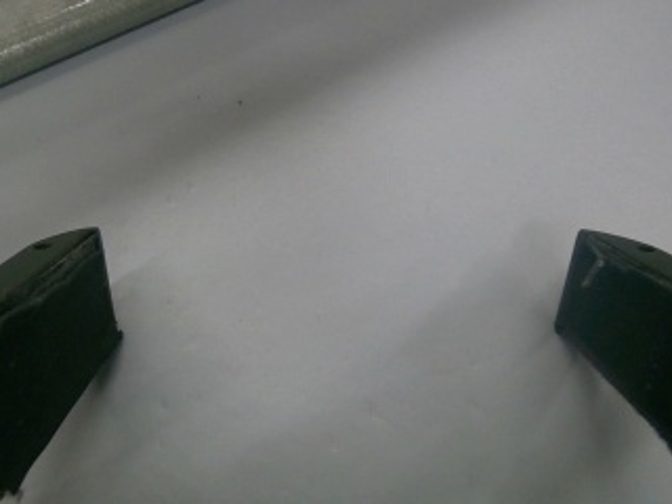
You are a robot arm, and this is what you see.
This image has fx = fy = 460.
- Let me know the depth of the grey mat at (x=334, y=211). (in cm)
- 10.7 centimetres.
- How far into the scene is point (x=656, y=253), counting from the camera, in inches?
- 3.0 inches.
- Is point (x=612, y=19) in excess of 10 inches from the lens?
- No.
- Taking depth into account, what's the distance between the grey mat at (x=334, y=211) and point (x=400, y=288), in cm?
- 2.3 centimetres.
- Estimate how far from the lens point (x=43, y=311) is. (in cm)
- 6.2 centimetres.
